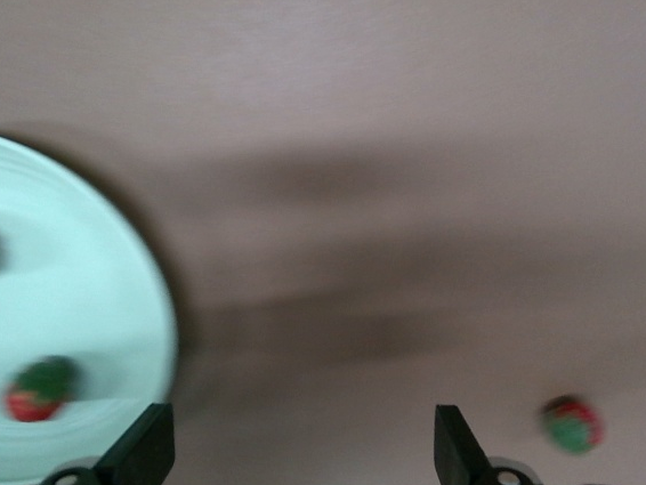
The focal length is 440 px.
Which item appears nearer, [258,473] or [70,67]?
[70,67]

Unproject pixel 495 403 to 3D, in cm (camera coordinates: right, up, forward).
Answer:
(11.1, -10.3, 27.8)

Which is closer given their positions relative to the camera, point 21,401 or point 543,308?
point 21,401

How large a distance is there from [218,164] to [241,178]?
13mm

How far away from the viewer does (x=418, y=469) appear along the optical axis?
0.29 m

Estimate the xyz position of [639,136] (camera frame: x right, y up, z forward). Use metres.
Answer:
(0.171, 0.057, 0.234)

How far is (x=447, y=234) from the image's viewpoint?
0.806 feet

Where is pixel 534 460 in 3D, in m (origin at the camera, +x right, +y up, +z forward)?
(0.143, -0.148, 0.292)

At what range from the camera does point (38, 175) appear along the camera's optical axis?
218 mm

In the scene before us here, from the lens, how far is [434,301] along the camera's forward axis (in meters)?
0.26

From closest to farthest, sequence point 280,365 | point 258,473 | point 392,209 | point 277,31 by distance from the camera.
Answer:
1. point 277,31
2. point 392,209
3. point 280,365
4. point 258,473

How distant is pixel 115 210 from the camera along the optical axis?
23.6 cm

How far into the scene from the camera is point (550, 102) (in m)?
0.23

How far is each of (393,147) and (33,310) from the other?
21.5 centimetres

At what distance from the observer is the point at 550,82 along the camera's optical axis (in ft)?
0.74

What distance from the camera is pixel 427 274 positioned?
9.92 inches

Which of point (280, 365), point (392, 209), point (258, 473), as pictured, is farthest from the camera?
point (258, 473)

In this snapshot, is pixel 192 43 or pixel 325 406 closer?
pixel 192 43

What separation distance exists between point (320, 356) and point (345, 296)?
41 millimetres

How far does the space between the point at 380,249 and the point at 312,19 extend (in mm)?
122

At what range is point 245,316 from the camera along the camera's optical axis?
0.26 m

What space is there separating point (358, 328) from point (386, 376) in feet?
0.12

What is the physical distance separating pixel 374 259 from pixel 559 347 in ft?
0.43
